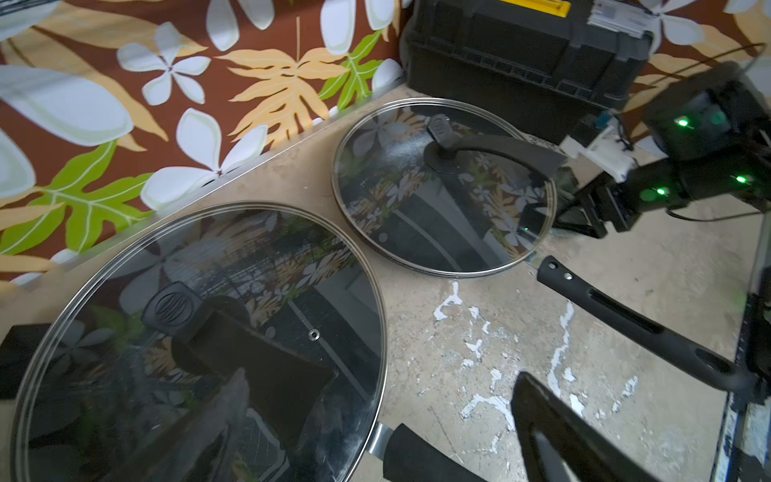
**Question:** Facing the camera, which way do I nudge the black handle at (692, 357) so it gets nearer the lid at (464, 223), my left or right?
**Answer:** right

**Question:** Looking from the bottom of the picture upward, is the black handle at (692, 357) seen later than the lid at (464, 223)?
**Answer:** no

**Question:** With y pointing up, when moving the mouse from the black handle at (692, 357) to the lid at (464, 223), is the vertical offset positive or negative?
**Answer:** positive

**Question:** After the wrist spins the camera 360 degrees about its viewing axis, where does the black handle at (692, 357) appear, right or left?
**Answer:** right

